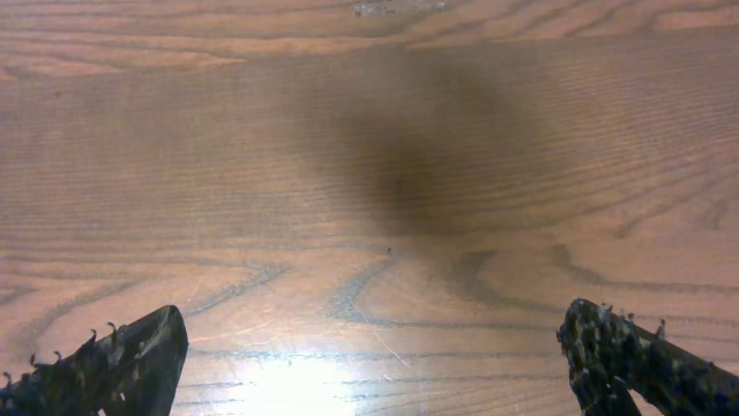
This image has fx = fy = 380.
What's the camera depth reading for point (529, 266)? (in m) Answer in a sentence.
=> I'd estimate 0.288 m.
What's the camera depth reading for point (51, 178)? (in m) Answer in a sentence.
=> I'd estimate 0.302 m.
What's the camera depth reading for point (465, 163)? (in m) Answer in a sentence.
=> I'd estimate 0.305 m.
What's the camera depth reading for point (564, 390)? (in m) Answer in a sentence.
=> I'd estimate 0.269 m.
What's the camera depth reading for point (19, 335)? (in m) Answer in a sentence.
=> I'd estimate 0.276 m.
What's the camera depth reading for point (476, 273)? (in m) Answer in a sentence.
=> I'd estimate 0.286 m.
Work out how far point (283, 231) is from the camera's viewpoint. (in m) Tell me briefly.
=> About 0.293 m from the camera.
